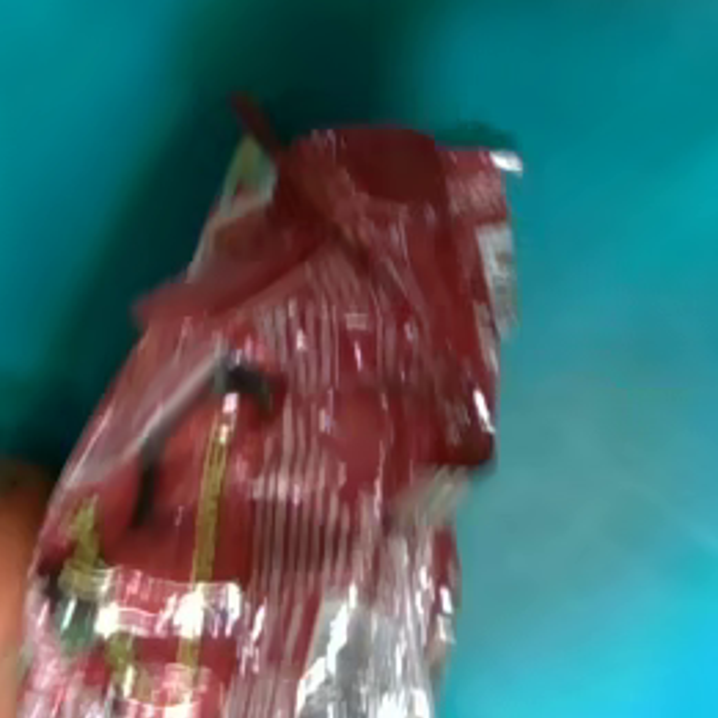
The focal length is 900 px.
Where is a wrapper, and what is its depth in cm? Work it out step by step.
Position in the image: (243, 587)
Edges: (105, 401), (465, 479)
Span in the image = √((465 - 105)² + (479 - 401)²) = 368 px
True span ≈ 5.4 cm
Distance from the camera = focal length × true span / span in the image = 900 × 5.4 / 368 = 13.2 cm
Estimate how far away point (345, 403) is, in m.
0.129
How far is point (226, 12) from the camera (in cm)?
13.6
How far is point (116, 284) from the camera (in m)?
0.154
